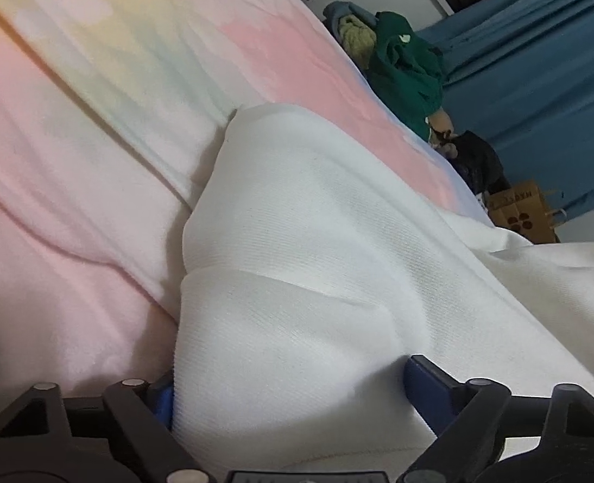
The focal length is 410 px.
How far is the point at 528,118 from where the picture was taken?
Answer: It's roughly 1572 millimeters from the lens.
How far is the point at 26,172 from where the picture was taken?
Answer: It's roughly 121 millimeters from the lens.
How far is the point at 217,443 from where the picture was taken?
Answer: It's roughly 103 millimeters from the lens.
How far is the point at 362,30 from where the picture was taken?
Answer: It's roughly 1199 millimeters from the lens.
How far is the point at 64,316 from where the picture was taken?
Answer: It's roughly 117 millimeters from the lens.
